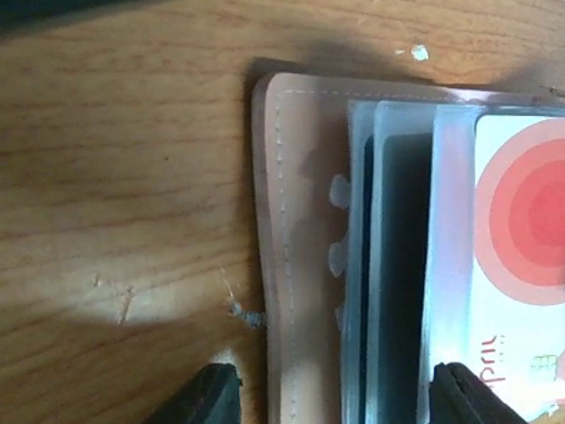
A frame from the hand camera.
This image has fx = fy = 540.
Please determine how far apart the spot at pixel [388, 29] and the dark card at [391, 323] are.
About 6.4 cm.
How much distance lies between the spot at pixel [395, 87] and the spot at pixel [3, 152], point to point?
They're about 8.1 cm apart.
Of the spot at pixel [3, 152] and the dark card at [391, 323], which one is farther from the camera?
The dark card at [391, 323] is the farther one.
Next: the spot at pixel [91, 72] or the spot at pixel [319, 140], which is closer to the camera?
Looks like the spot at pixel [91, 72].
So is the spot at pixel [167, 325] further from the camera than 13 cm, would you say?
no
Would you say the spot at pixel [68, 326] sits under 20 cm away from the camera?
yes
